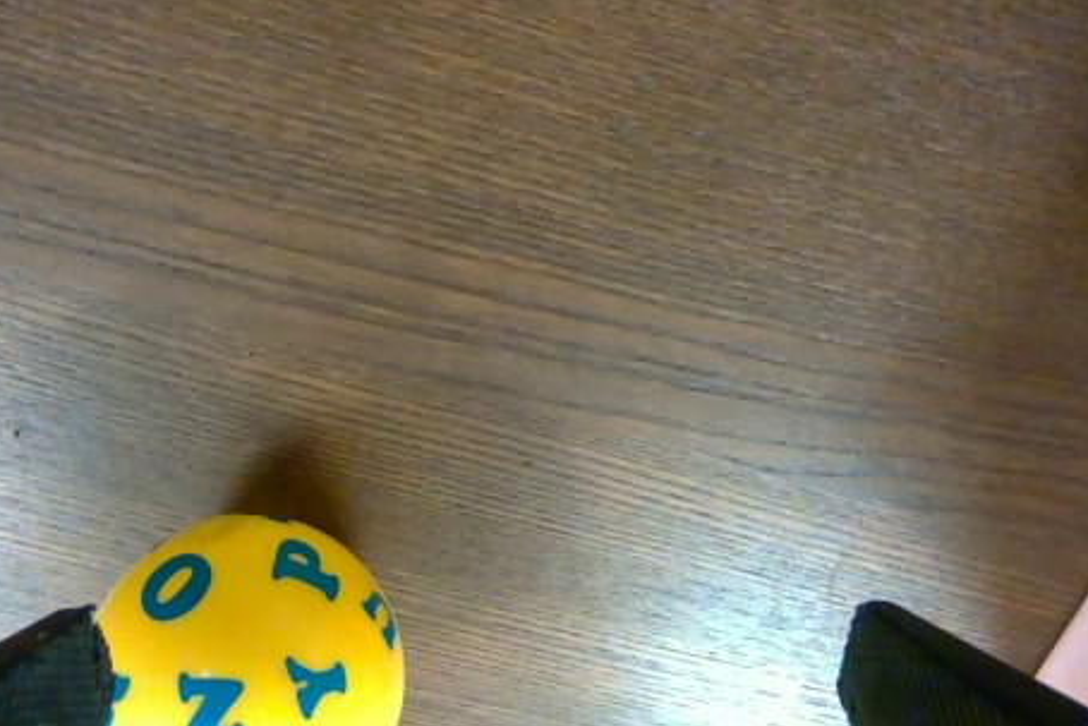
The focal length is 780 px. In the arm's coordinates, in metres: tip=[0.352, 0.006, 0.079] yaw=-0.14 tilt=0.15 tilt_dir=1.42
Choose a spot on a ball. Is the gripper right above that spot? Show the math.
Ball: at (248, 614)
Going straight down, the gripper lands at: (479, 399)
Gap right in the image ≈ -0.042 m
Gap up in the image ≈ -0.024 m
Image right, in the arm's axes = (cos(yaw), sin(yaw)) = (cos(-0.14), sin(-0.14)) = (0.990, -0.140)
Image up, in the arm's axes = (-sin(yaw), cos(yaw)) = (0.140, 0.990)
Move = gap right × image right + gap up × image up = -0.042 × (0.990, -0.140) + (-0.024) × (0.140, 0.990) = (-0.045, -0.018) m
New position = tip + move = (0.352, 0.006) + (-0.045, -0.018) = (0.307, -0.012) m
Distance to move = √((-0.045)² + (-0.018)²) = 0.048 m
Lined up (within 0.02 m)? 0.048 ≥ 0.02, so no
